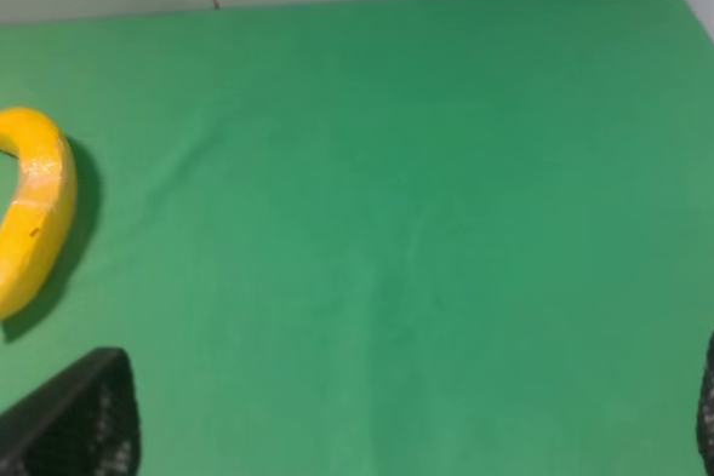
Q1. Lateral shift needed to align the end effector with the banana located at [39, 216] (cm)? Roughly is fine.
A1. Left by 20 cm.

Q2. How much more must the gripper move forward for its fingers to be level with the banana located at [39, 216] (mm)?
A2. Approx. 315 mm.

